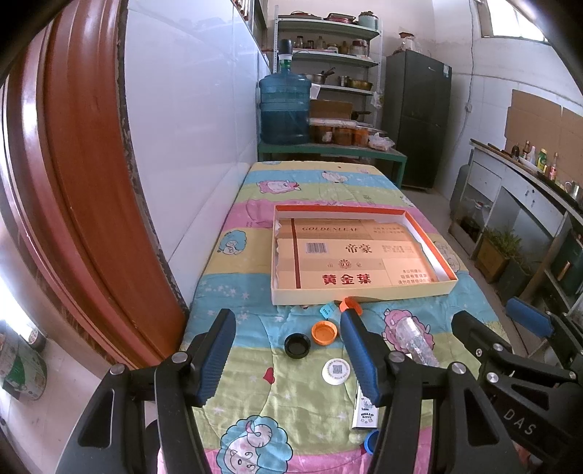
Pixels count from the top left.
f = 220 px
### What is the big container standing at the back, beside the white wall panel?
It is a large blue water jug.

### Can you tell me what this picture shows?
A black gripper is reaching over a table with a colourful cartoon-patterned cover, which holds small round pieces, a few other little items and a flat brown box with Chinese writing, in a room with shelves and a counter behind.

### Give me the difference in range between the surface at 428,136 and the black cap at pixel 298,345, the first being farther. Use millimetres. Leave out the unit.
1446

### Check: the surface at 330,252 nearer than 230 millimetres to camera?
No

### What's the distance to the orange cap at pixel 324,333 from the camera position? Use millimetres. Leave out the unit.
261

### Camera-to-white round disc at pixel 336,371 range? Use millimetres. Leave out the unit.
215

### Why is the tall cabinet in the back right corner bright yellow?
It isn't yellow; the tall cabinet there is dark, nearly black.

